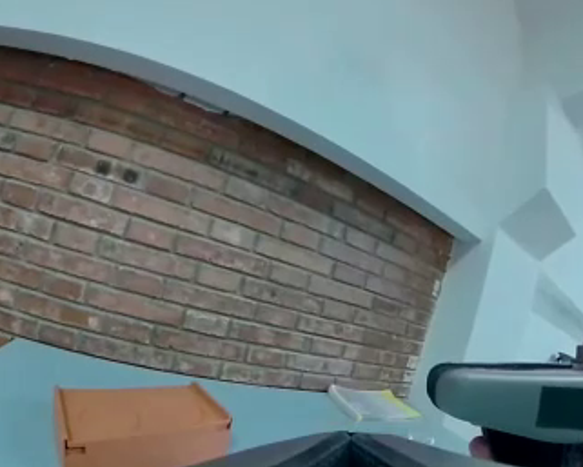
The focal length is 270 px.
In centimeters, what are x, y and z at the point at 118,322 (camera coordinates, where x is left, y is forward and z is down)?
(42.4, 60.4, 19.2)

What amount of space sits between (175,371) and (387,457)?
705mm

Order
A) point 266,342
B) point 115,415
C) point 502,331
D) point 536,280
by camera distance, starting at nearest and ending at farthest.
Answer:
1. point 115,415
2. point 266,342
3. point 502,331
4. point 536,280

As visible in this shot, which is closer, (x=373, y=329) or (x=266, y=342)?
(x=266, y=342)

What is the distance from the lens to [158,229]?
25.95 inches

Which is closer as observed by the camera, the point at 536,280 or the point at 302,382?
the point at 302,382

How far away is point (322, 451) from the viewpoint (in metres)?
0.078

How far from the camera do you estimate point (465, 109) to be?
0.852m

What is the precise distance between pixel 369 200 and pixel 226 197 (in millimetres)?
430

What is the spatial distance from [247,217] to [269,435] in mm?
520

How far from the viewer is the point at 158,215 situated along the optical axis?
26.05 inches

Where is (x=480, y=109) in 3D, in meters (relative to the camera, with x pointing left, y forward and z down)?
(-0.675, 0.886, -0.505)

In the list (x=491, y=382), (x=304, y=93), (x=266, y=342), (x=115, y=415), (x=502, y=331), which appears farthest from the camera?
(x=502, y=331)

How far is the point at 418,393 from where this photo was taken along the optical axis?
81.4 cm

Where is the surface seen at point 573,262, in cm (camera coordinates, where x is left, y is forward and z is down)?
(-166.1, 113.8, 6.8)

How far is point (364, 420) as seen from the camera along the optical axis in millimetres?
589

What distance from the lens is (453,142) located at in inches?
32.09

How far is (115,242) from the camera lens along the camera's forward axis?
2.044 feet

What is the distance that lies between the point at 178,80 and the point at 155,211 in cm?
30.2

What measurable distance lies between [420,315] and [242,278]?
65.3 cm

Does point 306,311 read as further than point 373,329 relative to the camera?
No

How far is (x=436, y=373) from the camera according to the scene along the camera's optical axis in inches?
4.53

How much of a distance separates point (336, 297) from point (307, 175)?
1.194ft
